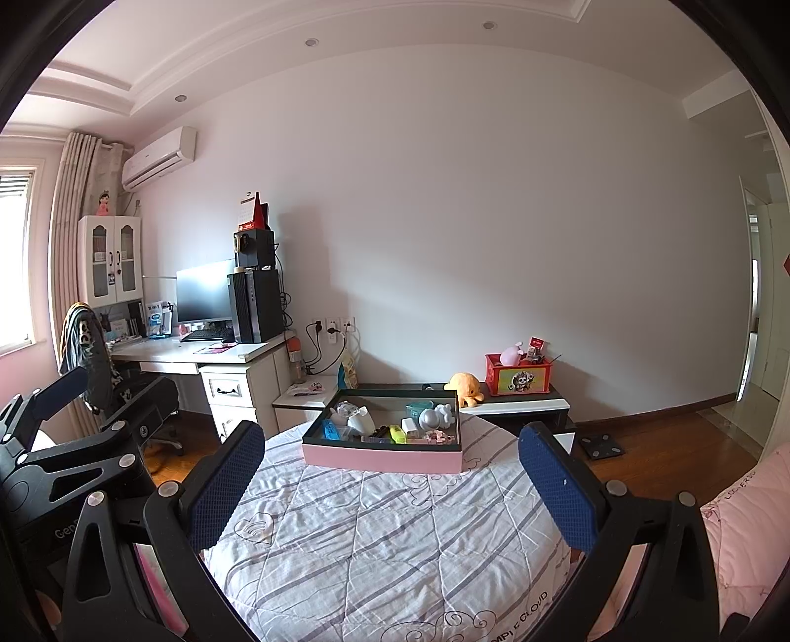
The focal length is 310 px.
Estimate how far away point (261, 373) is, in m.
1.341
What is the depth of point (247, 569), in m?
0.259
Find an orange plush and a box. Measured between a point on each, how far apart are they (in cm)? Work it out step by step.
Orange plush: at (464, 384), depth ~ 136.1 cm
Box: at (385, 406), depth ~ 69.4 cm
Difference in the image plane ~ 36.1 cm
Depth difference = 136.1 - 69.4 = 66.7 cm
Distance = sqrt(difference in the image plane**2 + depth difference**2) = sqrt(36.1**2 + 66.7**2) = 75.8 cm
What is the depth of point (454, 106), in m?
1.353
